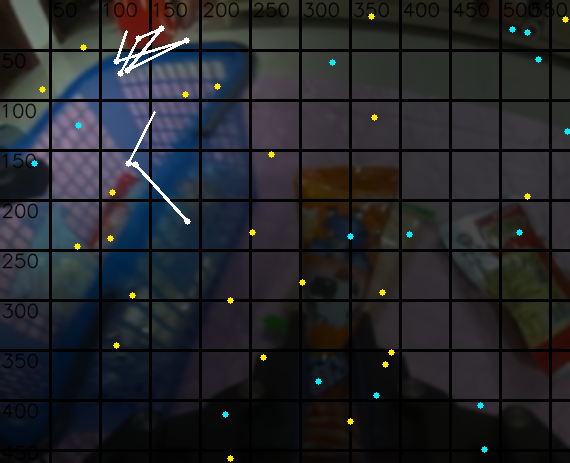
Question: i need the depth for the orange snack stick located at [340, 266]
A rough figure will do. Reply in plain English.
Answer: It's roughly 10 cm from the lens.

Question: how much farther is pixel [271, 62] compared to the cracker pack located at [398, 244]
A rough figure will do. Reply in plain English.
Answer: Pixel [271, 62] is farther by 96 cm.

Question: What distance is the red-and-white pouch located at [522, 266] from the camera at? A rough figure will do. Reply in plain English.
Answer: It's about 21 cm away.

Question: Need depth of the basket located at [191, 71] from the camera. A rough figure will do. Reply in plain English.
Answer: Roughly 23 cm.

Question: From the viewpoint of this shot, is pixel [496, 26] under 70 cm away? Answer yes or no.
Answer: No.

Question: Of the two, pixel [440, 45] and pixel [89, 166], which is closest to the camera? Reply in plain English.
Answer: Pixel [89, 166] sits closer.

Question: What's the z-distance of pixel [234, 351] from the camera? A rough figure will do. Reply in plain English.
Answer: Roughly 23 cm from the viewpoint.

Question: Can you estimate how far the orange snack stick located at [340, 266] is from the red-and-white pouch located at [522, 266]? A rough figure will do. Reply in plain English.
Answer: Close to 19 cm.

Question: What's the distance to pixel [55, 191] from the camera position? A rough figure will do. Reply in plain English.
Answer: I'd estimate 24 cm.

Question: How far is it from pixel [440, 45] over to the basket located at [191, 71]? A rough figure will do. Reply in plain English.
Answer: approx 127 cm

